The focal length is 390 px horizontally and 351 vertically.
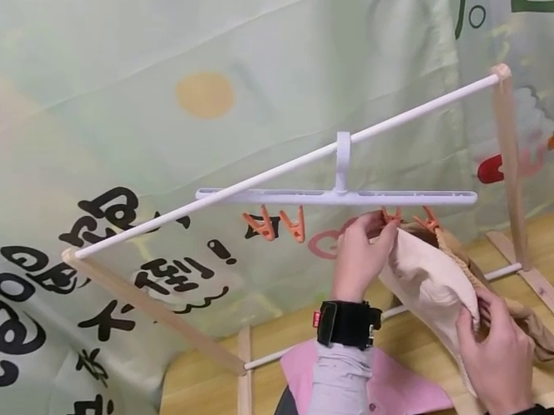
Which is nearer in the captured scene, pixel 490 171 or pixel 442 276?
pixel 442 276

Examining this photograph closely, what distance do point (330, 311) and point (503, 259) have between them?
0.49 meters

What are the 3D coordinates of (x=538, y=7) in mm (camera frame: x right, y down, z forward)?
(324, -277, 449)

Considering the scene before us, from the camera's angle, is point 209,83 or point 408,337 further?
point 408,337

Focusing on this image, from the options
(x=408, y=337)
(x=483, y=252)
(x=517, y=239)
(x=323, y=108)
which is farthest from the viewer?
(x=483, y=252)

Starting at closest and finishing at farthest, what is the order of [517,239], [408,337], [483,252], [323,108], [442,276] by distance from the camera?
[442,276]
[323,108]
[517,239]
[408,337]
[483,252]

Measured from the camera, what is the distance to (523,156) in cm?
63.8

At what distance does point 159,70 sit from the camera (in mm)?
457

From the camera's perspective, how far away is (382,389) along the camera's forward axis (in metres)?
0.59

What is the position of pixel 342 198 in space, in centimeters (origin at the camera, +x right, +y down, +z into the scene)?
(8.6, -1.3, 50.8)

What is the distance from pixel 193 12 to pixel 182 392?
31.21 inches

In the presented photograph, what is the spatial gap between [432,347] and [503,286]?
0.585 ft

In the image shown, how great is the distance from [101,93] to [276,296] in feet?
1.78

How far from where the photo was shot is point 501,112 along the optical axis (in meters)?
0.46

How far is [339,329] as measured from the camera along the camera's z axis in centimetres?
42.8

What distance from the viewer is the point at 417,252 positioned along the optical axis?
0.48 metres

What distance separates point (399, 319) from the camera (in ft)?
2.40

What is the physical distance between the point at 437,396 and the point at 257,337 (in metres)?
0.42

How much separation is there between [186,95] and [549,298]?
2.202 feet

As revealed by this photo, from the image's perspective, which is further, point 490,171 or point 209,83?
point 490,171

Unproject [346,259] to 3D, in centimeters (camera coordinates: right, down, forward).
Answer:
(8.5, 7.1, 47.1)

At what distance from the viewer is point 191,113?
1.634ft

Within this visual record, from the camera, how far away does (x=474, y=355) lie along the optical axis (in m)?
0.40
